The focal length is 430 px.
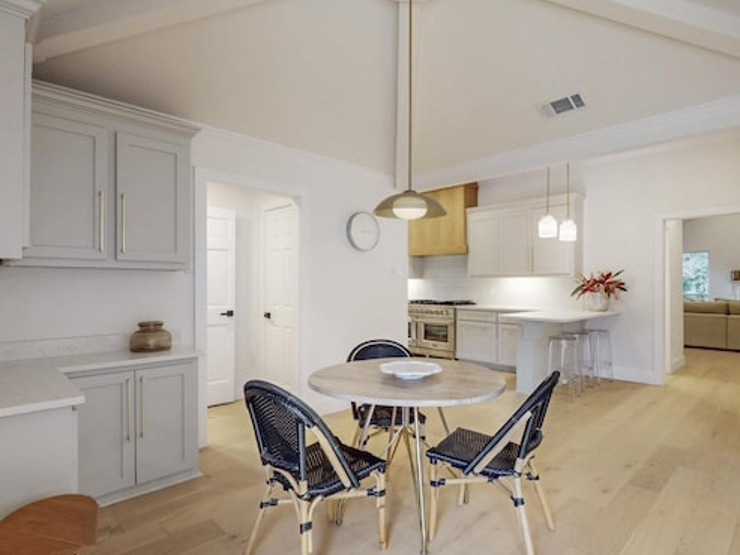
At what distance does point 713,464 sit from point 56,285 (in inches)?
176

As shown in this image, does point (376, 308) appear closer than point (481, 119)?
No

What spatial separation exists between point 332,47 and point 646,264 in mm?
4451

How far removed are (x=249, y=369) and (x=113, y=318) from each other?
1.99 meters

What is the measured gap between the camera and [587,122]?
333cm

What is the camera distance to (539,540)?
2051 millimetres

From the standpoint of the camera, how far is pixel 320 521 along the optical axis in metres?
2.32

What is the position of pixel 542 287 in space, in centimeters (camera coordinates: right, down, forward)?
(247, 14, 605)

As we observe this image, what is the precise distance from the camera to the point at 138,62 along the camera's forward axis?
9.05 ft

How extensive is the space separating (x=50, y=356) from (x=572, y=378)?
4710 mm

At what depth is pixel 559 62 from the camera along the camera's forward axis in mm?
2873

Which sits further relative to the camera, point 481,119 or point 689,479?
point 481,119

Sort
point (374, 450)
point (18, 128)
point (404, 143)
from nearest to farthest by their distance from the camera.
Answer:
point (18, 128), point (374, 450), point (404, 143)

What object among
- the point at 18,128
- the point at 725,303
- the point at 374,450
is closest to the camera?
the point at 18,128

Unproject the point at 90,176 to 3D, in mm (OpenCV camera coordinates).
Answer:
(-1602, -583, 2621)

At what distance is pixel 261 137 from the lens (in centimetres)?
368

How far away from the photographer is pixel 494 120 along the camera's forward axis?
3.60 meters

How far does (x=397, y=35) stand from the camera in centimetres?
297

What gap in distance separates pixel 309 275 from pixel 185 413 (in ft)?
5.48

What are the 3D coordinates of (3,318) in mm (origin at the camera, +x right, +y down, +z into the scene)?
(-2087, 238, 2622)

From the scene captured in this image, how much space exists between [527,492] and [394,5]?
3.08m

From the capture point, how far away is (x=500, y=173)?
4.16 m

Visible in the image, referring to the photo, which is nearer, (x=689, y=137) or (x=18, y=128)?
(x=18, y=128)
